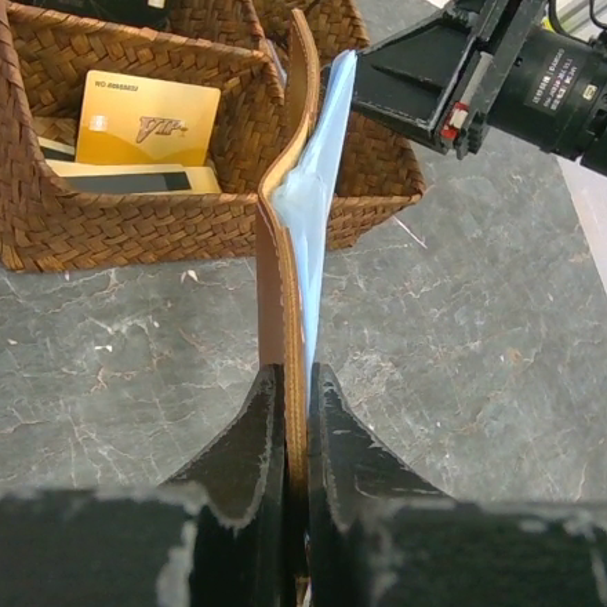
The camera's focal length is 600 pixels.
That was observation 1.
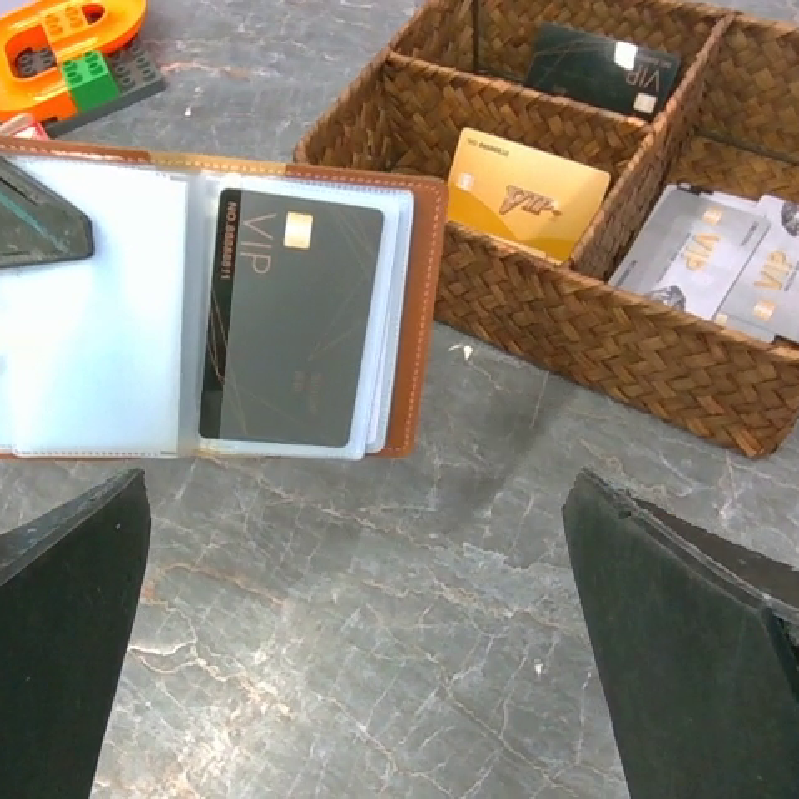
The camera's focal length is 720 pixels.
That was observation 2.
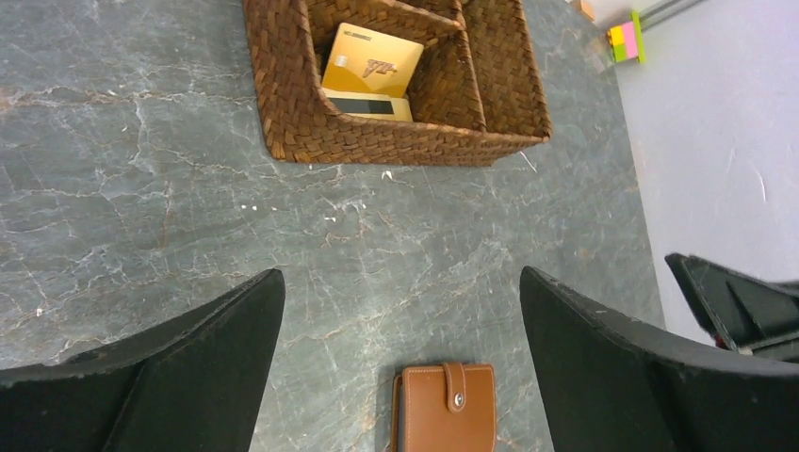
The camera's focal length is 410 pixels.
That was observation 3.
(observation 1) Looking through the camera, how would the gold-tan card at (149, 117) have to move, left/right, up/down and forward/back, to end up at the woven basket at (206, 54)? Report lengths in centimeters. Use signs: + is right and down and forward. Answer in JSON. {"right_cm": 3.4, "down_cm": -3.1, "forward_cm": -1.2}
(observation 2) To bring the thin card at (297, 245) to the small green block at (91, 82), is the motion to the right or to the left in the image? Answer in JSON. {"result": "left"}
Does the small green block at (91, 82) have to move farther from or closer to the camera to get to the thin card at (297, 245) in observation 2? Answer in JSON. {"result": "closer"}
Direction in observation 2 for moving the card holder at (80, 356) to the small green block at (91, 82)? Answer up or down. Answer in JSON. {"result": "up"}
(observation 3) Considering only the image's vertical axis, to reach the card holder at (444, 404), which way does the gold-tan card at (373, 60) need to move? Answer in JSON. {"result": "down"}
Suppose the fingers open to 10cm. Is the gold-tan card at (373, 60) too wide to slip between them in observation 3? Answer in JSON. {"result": false}
